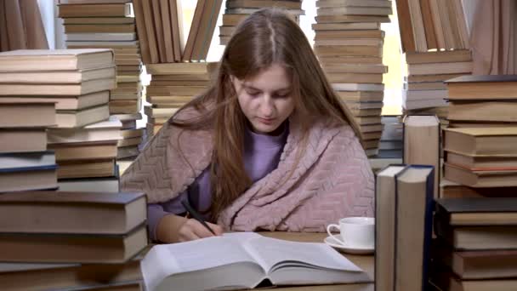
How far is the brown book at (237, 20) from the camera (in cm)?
359.4
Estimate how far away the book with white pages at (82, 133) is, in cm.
179.6
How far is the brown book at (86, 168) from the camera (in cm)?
177.9
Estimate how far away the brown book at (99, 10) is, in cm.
360.7
